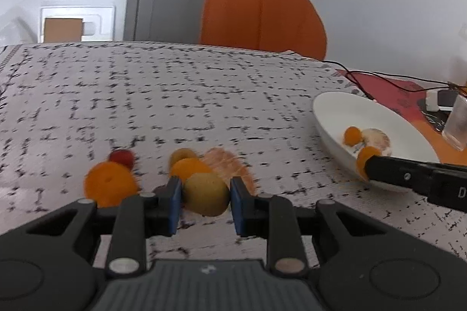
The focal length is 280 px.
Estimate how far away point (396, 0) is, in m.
0.849
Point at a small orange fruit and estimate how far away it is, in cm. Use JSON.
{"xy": [110, 182], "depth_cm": 18.9}
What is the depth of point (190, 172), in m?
0.213
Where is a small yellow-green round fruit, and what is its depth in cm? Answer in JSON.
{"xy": [205, 192], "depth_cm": 13.7}
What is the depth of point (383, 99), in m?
0.555
